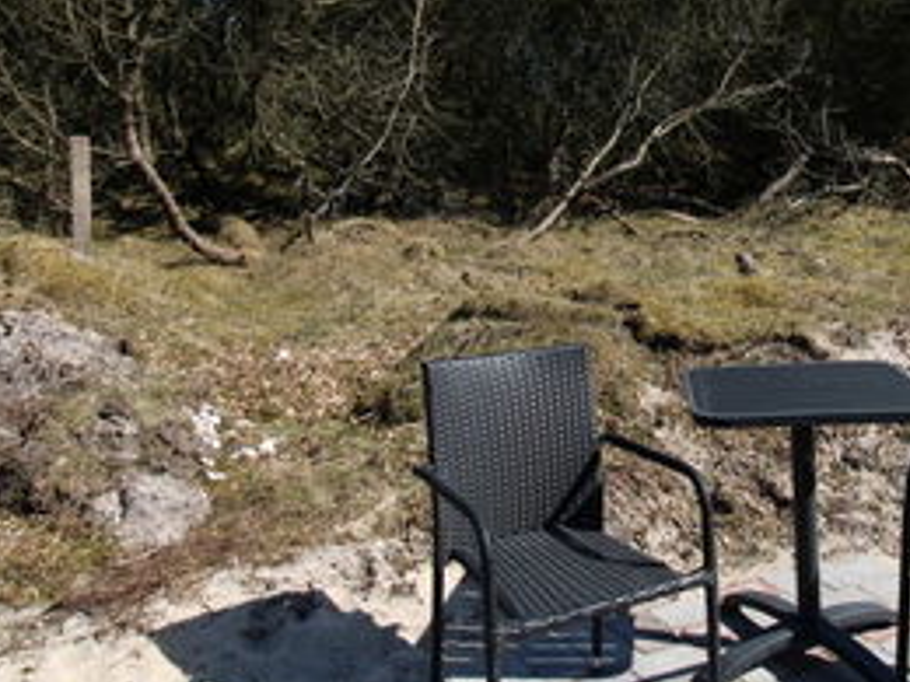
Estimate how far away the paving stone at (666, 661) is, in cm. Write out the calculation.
Endpoints: (635, 663), (705, 658)
Actual size ≈ 18.9 cm
Size in the image = √((705 - 635)² + (663 - 658)²) = 70 px
Focal length ≈ 1080 px
Distance = focal length × actual size / size in the image = 1080 × 18.9 / 70 = 291.6 cm
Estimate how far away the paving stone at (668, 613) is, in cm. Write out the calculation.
Endpoints: (634, 620), (705, 609)
Actual size ≈ 21.1 cm
Size in the image = √((705 - 634)² + (620 - 609)²) = 72 px
Distance = focal length × actual size / size in the image = 1080 × 21.1 / 72 = 316.5 cm
